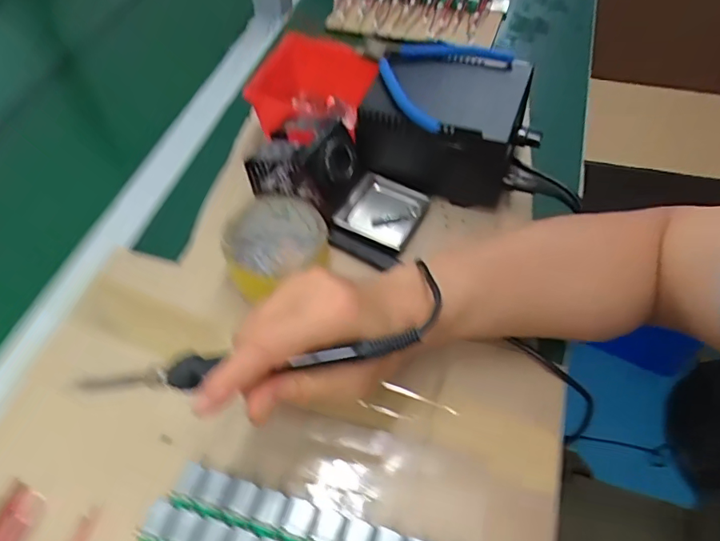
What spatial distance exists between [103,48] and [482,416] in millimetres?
689

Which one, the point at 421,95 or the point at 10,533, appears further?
the point at 421,95

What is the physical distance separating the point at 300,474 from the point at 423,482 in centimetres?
8.6

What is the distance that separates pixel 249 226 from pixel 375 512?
263 millimetres

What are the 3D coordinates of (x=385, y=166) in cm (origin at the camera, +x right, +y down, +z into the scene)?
(2.4, -10.1, 49.8)

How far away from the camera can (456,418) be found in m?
0.379

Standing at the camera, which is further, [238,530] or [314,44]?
[314,44]

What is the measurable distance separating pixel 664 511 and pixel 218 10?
0.725 m

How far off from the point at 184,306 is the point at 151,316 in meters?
0.027

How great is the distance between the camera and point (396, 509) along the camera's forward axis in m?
0.346

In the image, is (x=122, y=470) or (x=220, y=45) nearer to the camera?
(x=122, y=470)

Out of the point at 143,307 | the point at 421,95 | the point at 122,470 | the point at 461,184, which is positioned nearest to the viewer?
the point at 122,470

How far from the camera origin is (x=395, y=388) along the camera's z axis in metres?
0.390

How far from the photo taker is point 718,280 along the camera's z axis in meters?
0.373

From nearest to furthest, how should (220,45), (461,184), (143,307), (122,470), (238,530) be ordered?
(238,530)
(122,470)
(143,307)
(461,184)
(220,45)

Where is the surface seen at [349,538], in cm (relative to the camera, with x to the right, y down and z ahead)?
(-0.7, 16.9, 32.4)

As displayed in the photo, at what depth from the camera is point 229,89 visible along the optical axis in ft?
2.134

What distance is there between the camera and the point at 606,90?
0.726 metres

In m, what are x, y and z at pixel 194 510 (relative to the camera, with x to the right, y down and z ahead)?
(-0.107, 0.155, 0.332)

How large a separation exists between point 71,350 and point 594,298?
41.4cm

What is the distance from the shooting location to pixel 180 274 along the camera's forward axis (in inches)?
17.71

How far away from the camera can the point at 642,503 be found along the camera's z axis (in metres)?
0.487

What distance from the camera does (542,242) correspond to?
0.404m
